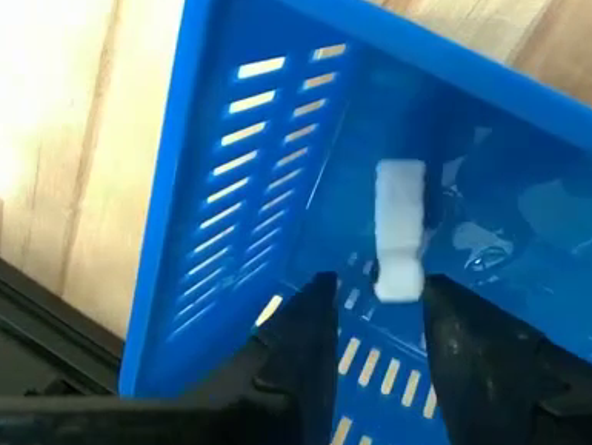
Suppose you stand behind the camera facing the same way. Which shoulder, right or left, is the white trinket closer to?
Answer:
right
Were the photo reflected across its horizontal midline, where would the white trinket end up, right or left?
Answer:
right
